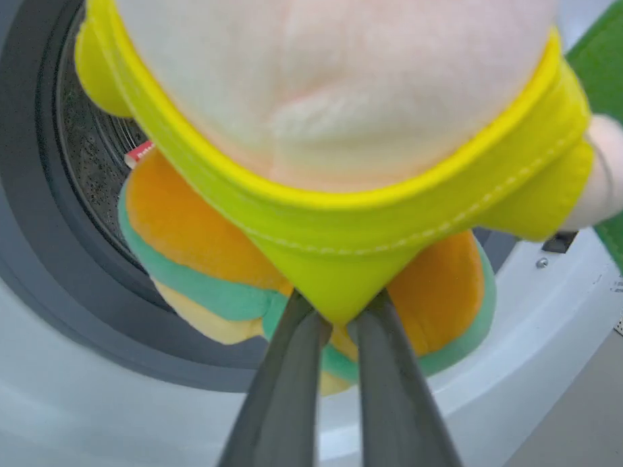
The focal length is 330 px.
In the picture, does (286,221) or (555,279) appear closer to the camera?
(286,221)

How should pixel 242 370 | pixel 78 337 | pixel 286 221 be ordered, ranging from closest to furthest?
1. pixel 286 221
2. pixel 78 337
3. pixel 242 370

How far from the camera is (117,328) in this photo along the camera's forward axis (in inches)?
9.15

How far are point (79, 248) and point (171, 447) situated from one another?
177 millimetres

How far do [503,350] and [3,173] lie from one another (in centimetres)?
36.3

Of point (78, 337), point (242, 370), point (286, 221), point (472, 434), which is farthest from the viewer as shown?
point (472, 434)

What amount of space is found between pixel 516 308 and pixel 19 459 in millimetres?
399

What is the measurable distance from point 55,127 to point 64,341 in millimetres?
145

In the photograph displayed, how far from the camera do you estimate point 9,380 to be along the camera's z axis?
0.24 metres

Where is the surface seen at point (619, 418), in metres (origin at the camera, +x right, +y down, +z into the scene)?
(0.708, 0.431, 0.669)

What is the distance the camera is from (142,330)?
24.9cm

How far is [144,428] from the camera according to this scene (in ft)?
0.91

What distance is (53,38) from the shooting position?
0.651 ft

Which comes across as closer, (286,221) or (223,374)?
(286,221)

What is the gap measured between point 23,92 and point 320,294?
0.22m

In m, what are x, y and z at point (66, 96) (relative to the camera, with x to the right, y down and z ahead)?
(-0.171, -0.095, 0.240)

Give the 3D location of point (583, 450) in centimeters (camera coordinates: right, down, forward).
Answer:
(54.3, 44.0, 59.4)

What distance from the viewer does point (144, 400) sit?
0.26 m

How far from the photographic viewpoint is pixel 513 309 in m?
0.26

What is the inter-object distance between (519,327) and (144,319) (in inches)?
11.94

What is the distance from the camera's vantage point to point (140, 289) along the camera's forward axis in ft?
0.93

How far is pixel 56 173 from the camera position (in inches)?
9.47
